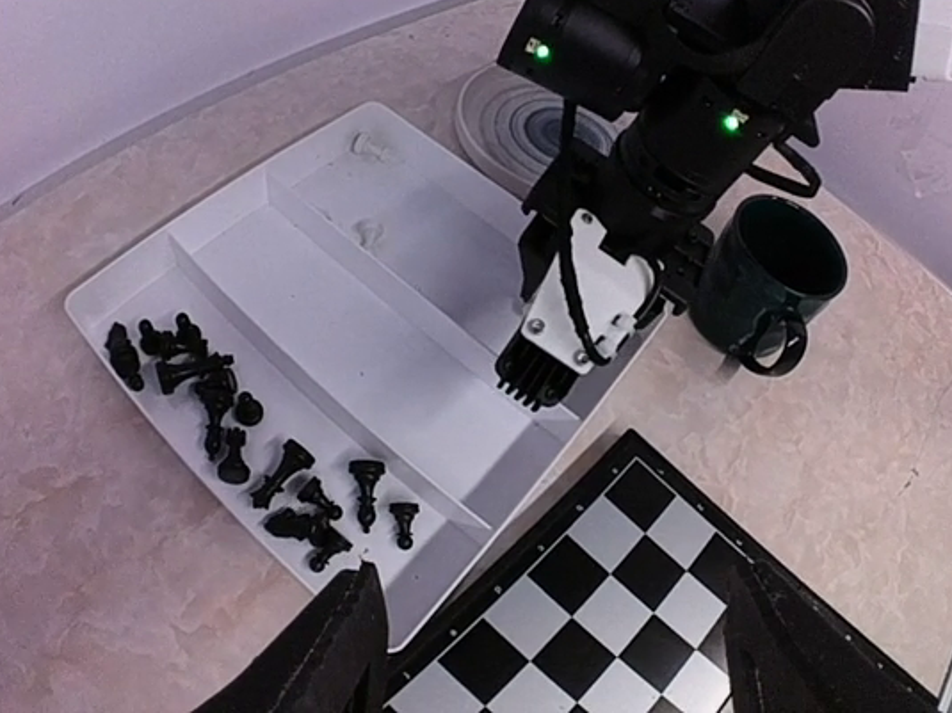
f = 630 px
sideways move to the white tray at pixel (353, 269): Left by 122 millimetres
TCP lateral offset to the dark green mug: Right by 132 millimetres
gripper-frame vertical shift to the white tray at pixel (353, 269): Down by 73 millimetres
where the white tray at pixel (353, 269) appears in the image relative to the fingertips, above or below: Above
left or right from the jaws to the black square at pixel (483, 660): Left
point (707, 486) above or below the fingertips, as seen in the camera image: Above
